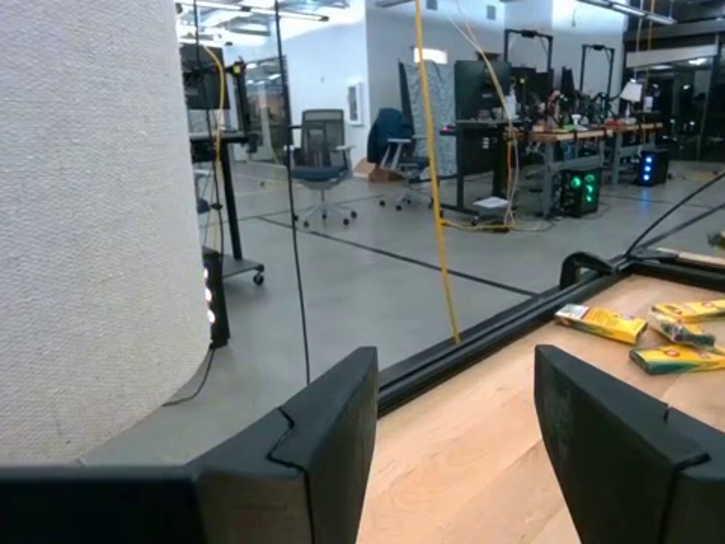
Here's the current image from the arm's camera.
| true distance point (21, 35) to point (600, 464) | 15.5 centimeters |
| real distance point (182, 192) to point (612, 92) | 572.0 centimeters |
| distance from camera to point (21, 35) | 12.4 centimeters |
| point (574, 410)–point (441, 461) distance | 29.8 centimeters |
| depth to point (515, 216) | 463.0 centimeters |
